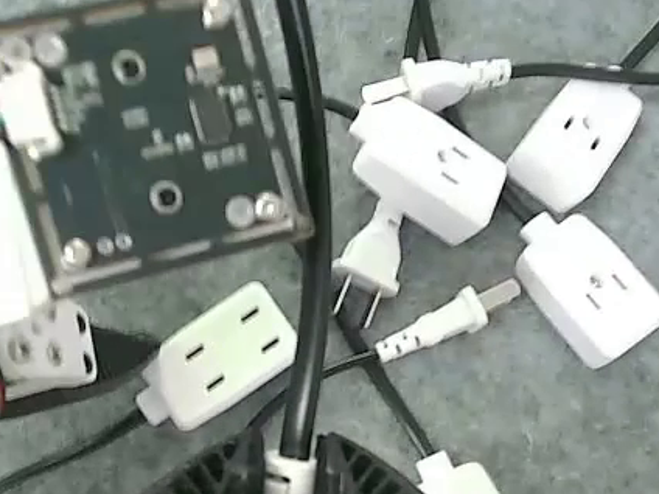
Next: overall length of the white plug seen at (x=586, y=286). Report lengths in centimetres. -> 5.6
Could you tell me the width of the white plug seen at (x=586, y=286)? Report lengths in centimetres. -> 3.3
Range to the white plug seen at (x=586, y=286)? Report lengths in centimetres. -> 24.4
